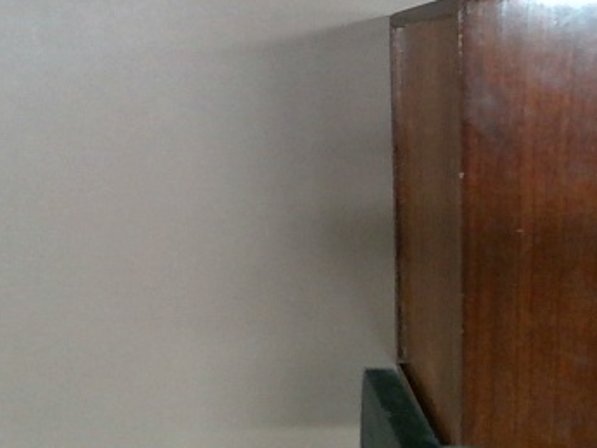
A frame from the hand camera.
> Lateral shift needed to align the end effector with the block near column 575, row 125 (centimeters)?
Something like 24.1 centimeters right.
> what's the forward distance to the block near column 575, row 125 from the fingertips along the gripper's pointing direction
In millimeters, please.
That'd be 260 millimeters.
